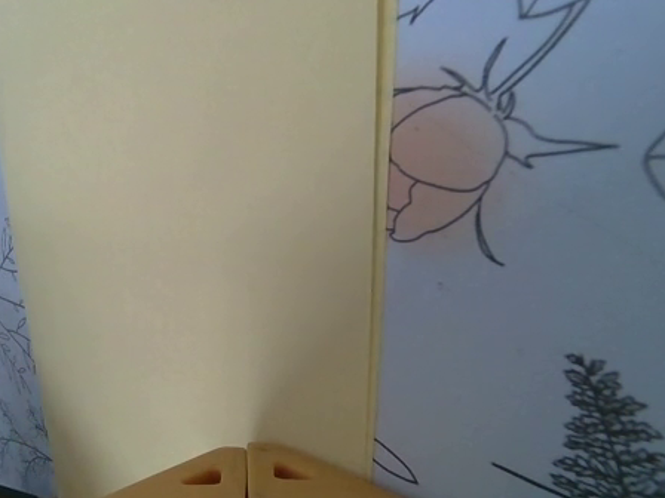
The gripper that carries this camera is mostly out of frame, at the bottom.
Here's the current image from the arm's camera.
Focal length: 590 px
Measured in the wrist cam image, the yellow paper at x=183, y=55's vertical distance from the end effector's aim line is 6.1 cm up.
Ignoring sideways offset, the yellow paper is ahead of the fingertips along the gripper's pointing direction by 2.1 cm.
Lining my fingers up with the yellow paper takes a sideways move of 1.0 cm left.
